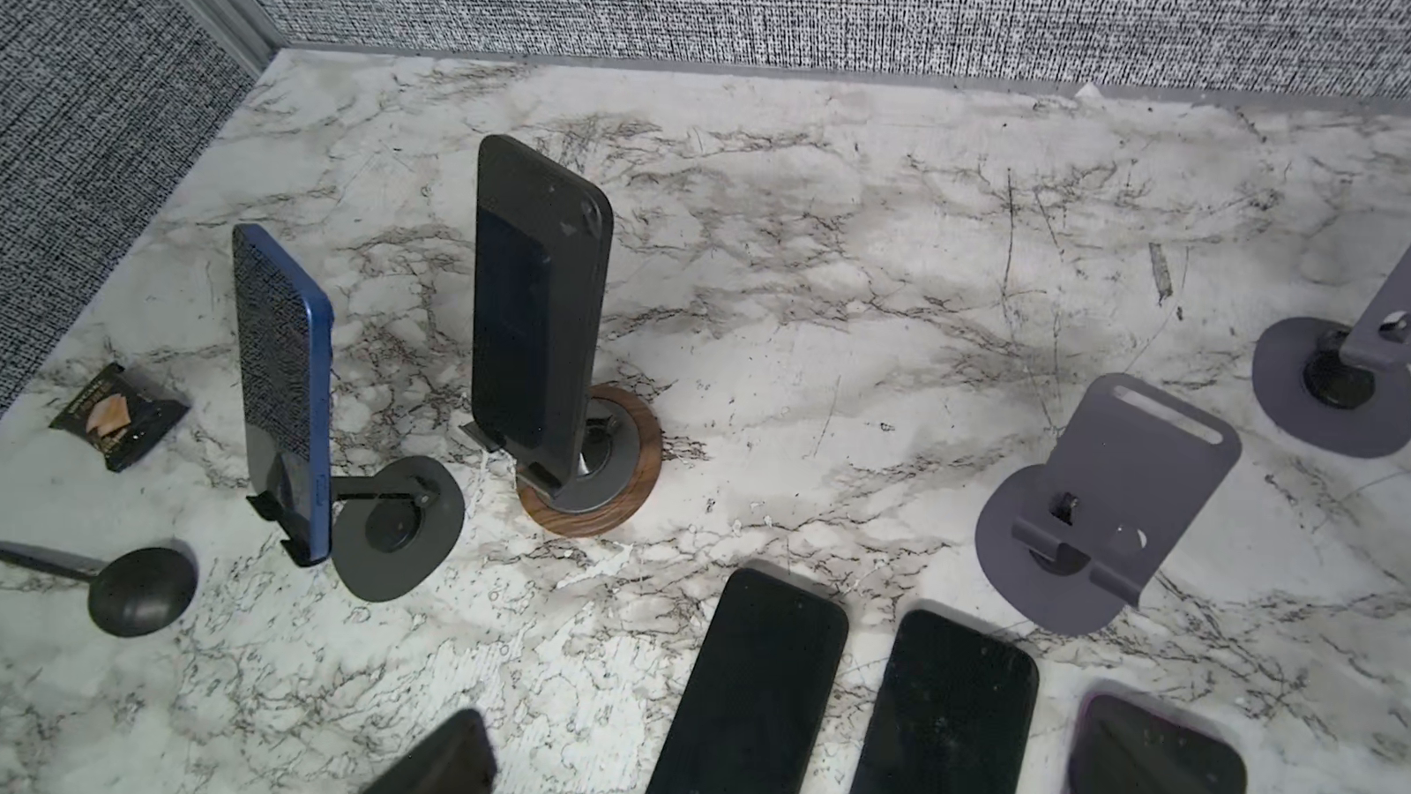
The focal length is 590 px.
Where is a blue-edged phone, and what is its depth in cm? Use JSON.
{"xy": [284, 311], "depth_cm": 25.0}
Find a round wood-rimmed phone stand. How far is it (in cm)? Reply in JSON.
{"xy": [578, 525], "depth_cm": 35.8}
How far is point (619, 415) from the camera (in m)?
0.383
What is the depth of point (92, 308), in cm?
48.7
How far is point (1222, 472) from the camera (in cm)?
23.8
